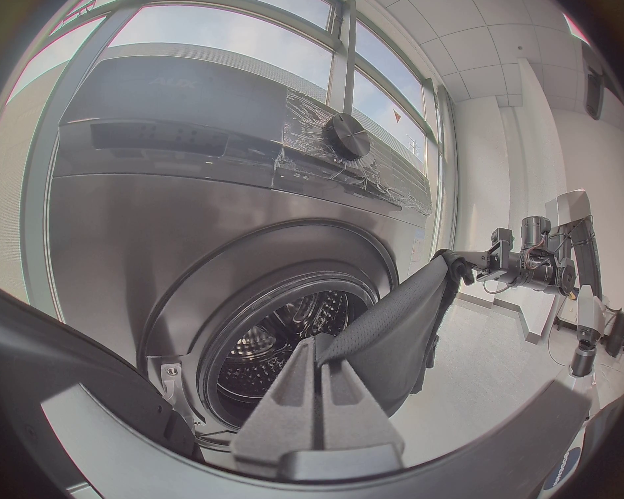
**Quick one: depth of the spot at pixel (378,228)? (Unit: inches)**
Approx. 9.8 inches.

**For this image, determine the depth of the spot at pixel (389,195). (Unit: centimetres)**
Approx. 24.3 centimetres.

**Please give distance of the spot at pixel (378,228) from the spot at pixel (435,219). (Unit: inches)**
Approx. 82.9 inches.

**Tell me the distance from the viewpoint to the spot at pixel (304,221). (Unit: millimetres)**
Approx. 179 millimetres.

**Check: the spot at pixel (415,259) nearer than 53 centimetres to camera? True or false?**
True.

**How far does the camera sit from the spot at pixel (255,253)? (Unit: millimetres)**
Approx. 160 millimetres.

